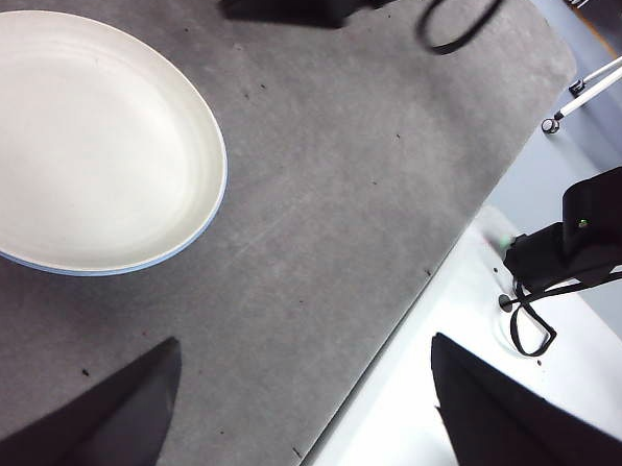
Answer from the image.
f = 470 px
gripper-frame up/down to the white plate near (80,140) (centimetres; positive means down): -1.7
side offset from the jaws to the white plate (centimetres; use signs: + is right): -15.9
the white plate distance along gripper axis (centimetres): 22.9
